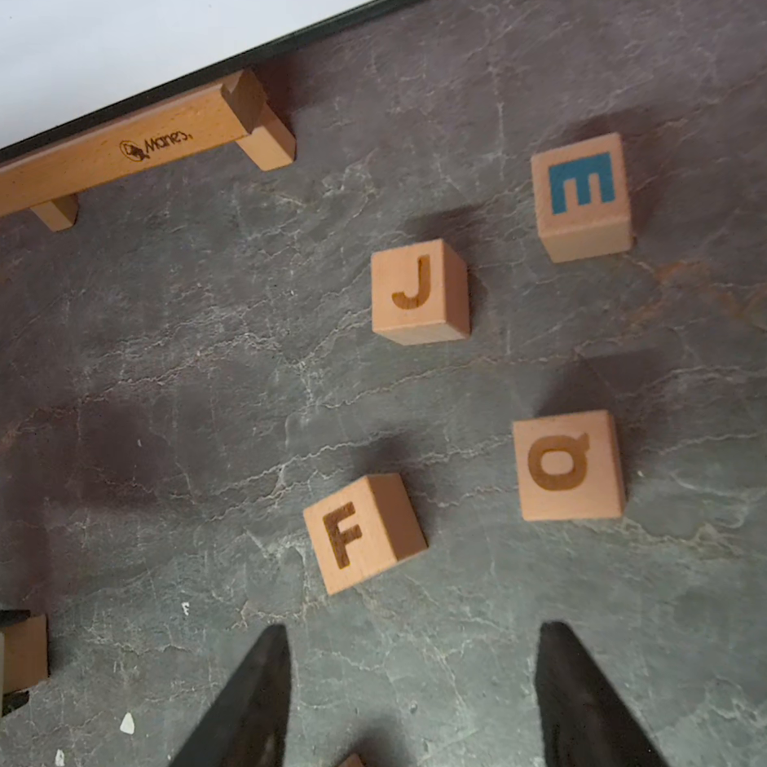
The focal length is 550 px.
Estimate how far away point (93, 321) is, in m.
0.308
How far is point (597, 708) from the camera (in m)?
0.073
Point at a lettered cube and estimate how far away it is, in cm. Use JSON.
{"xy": [566, 449], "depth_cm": 16.9}
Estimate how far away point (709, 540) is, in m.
0.175
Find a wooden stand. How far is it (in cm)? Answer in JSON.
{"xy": [223, 112], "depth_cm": 21.4}
